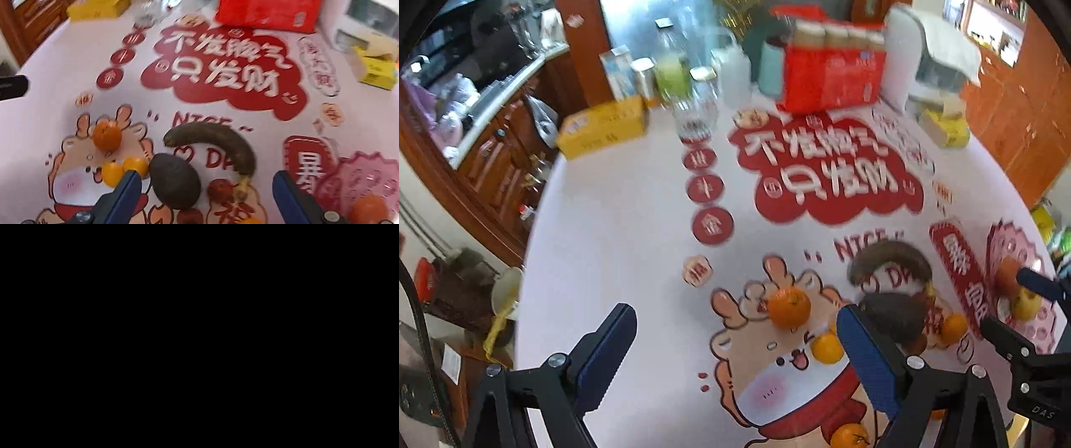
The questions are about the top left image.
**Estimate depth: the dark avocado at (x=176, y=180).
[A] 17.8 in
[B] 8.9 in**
B

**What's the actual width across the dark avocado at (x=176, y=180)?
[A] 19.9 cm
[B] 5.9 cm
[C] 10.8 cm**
B

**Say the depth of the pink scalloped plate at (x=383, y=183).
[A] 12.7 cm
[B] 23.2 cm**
B

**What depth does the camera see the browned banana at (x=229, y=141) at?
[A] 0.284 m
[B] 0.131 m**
A

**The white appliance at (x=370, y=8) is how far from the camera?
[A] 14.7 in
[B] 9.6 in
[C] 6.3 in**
A

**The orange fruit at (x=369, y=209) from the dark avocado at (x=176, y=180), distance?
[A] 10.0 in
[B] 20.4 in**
A

